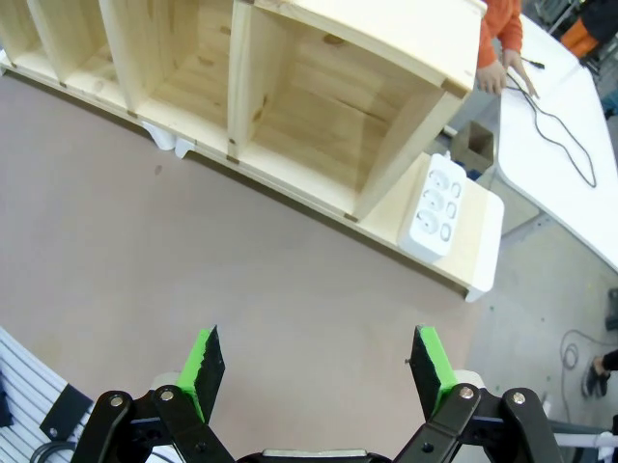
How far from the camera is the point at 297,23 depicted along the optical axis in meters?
0.41

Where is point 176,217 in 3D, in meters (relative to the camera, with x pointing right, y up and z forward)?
(-0.202, 0.034, 0.505)

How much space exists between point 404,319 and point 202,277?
1.025ft

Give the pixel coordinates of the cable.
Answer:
(556,118)

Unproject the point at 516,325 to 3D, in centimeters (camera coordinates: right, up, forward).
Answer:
(110.7, -45.9, 161.3)

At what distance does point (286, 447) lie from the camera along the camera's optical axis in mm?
421

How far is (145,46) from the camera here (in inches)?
15.90

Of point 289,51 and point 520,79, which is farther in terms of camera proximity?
point 520,79

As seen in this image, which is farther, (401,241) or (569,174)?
(569,174)

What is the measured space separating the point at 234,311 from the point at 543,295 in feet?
6.42

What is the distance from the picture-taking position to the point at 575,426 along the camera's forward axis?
1.24m

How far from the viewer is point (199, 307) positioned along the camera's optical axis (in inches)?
18.37

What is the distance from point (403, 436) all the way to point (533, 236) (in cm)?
191.0

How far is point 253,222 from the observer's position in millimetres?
529

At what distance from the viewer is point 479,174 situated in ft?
5.59

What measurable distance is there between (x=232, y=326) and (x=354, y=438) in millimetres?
239

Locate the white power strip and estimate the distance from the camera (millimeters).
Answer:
(433, 204), 502 millimeters

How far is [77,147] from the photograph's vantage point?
505mm

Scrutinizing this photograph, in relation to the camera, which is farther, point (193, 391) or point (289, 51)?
point (289, 51)
